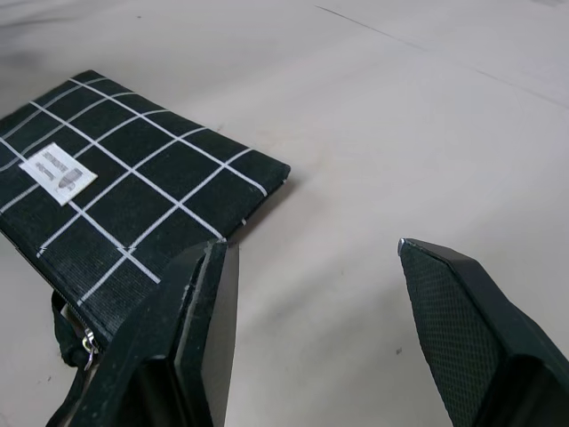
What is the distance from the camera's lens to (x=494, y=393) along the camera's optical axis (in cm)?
6.1

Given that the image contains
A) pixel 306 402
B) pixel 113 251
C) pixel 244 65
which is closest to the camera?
pixel 306 402

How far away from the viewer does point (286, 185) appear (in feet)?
0.659

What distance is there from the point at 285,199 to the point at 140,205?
3.18 inches

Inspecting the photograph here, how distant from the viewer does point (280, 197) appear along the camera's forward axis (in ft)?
0.644

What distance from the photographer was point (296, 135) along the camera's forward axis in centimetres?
22.4

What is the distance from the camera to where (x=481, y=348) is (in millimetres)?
63

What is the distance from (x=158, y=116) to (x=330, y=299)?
173mm

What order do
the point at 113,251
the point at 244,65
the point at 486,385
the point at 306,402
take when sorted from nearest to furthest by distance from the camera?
1. the point at 486,385
2. the point at 306,402
3. the point at 113,251
4. the point at 244,65

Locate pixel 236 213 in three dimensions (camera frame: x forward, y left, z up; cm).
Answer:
(18.8, 2.4, 0.0)

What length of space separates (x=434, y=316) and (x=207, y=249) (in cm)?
5.5

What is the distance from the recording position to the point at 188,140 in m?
0.223

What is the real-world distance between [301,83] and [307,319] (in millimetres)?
176

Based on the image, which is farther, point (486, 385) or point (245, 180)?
point (245, 180)

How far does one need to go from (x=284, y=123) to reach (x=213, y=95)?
6.3cm

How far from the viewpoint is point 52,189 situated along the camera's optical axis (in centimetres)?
20.7

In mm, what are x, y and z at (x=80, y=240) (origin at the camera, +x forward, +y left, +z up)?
(183, 105, -14)

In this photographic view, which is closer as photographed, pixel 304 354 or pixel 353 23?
pixel 304 354

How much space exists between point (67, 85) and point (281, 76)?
168 millimetres

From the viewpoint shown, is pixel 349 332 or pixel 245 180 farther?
pixel 245 180

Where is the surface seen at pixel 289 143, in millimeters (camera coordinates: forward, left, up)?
(220, -5, 43)

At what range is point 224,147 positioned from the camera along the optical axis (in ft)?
0.712

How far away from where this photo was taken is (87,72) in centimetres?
28.7
